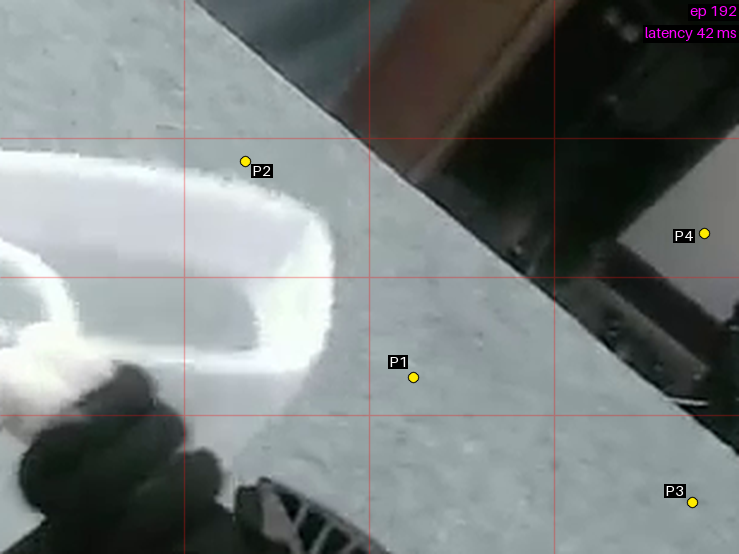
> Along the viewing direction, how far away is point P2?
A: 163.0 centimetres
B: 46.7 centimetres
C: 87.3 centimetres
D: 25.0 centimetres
B: 46.7 centimetres
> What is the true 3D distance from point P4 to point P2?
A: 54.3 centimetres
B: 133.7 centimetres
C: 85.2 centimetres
B: 133.7 centimetres
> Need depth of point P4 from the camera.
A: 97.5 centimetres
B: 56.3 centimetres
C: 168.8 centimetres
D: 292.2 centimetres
C: 168.8 centimetres
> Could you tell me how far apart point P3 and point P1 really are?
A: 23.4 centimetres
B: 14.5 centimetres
B: 14.5 centimetres
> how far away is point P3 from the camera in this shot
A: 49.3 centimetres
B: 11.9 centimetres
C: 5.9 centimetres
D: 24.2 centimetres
A: 49.3 centimetres
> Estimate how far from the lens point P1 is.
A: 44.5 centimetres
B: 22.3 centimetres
A: 44.5 centimetres
